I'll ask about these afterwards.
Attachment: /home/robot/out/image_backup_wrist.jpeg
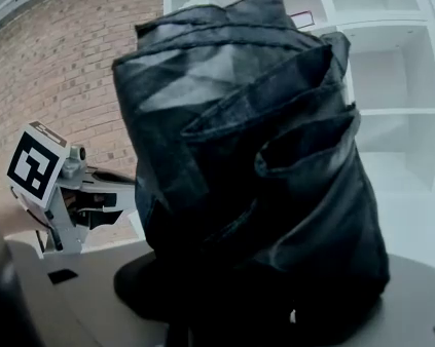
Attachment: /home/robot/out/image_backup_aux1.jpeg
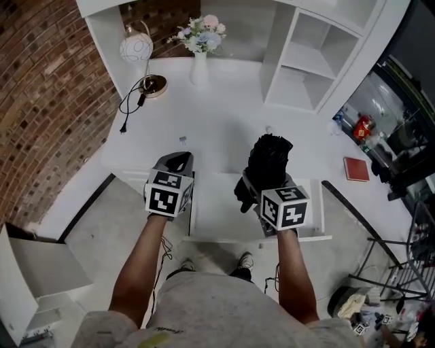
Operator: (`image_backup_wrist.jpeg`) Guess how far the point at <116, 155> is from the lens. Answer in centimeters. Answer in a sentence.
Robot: I'd say 95.1 centimeters.
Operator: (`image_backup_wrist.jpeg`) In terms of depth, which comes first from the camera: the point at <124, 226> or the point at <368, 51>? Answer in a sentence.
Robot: I'd say the point at <368, 51>.
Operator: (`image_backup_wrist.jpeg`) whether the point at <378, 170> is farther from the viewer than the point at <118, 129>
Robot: No
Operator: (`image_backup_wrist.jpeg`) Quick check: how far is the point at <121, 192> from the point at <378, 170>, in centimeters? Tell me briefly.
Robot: About 77.4 centimeters.
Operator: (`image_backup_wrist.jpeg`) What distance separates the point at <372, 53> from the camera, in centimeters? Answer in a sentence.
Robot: It's roughly 30.4 centimeters from the lens.
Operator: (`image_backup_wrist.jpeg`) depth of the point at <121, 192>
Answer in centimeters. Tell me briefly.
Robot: 18.9 centimeters.
